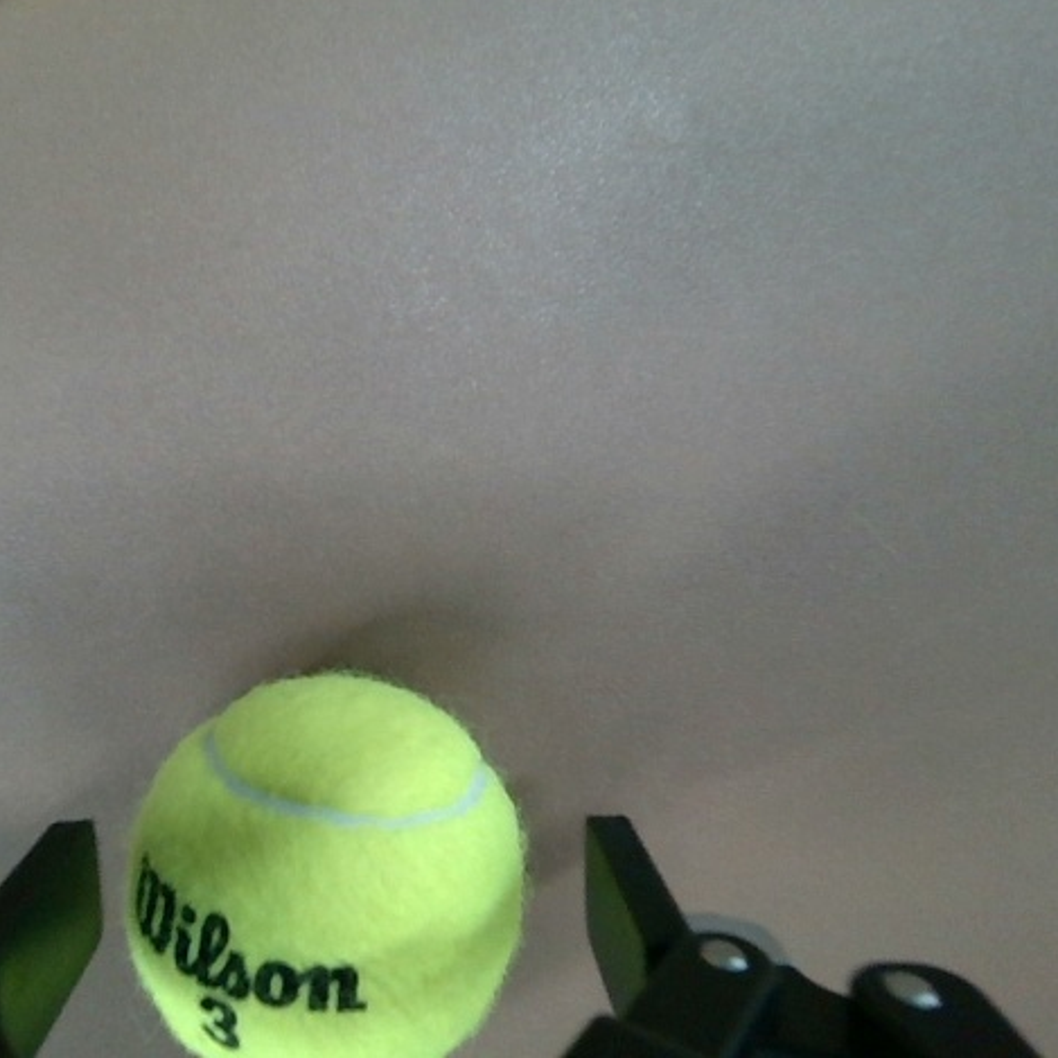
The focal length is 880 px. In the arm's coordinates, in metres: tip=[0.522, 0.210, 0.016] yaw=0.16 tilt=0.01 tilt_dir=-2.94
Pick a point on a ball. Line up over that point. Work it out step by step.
Ball: at (332, 867)
Going straight down, the gripper lands at: (342, 838)
Error right in the image ≈ 0.001 m
Error up in the image ≈ 0.014 m (as if seen from straight overhead; perspective puts the point's pixel below the landing spot)
Image right, in the arm's axes = (cos(yaw), sin(yaw)) = (cos(0.16), sin(0.16)) = (0.987, 0.159)
Image up, in the arm's axes = (-sin(yaw), cos(yaw)) = (-0.159, 0.987)
Move = error right × image right + error up × image up = 0.001 × (0.987, 0.159) + 0.014 × (-0.159, 0.987) = (-0.001, 0.014) m
Target = tip + move = (0.522, 0.210) + (-0.001, 0.014) = (0.521, 0.224) m
Length of the move = √((-0.001)² + 0.014²) = 0.014 m
Lined up to begin with (within 0.02 m)? 0.014 < 0.02, so yes
